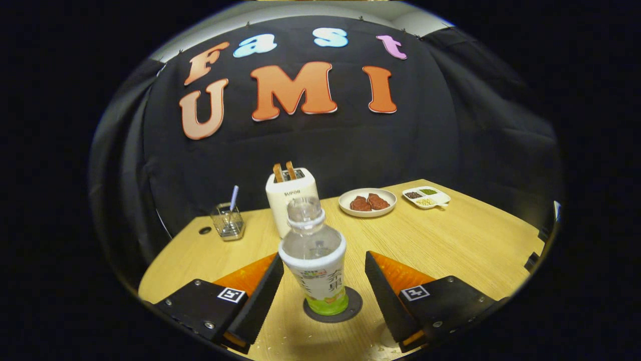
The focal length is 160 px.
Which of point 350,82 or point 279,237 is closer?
point 279,237

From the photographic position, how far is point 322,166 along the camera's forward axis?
2.086 feet

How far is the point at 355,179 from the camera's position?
68.3 centimetres

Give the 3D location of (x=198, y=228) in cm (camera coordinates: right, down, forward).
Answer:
(-44.6, 16.8, 43.6)

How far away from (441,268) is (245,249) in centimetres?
43.8

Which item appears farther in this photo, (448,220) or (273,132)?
(273,132)

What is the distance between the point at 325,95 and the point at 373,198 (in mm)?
484

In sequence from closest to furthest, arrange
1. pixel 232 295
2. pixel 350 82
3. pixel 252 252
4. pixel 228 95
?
pixel 232 295 < pixel 252 252 < pixel 228 95 < pixel 350 82

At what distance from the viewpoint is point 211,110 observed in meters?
0.478

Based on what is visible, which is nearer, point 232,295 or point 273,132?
point 232,295

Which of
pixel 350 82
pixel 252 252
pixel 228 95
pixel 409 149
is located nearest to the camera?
pixel 252 252

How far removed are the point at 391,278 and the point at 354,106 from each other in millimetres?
683

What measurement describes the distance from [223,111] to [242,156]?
0.237 meters

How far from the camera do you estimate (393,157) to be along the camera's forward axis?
70.0 cm

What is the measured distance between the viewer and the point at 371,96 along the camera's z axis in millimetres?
597

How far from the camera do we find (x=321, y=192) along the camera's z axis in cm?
66.3

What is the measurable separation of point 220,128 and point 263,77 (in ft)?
0.947

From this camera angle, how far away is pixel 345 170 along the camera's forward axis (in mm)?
662

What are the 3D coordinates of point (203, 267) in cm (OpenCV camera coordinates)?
(-28.6, 21.7, 25.8)

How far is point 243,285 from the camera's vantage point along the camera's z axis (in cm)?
8.2

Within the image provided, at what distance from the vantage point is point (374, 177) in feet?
2.308

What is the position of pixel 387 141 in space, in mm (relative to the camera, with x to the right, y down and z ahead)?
(279, -235, 671)

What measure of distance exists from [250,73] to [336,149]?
0.536m
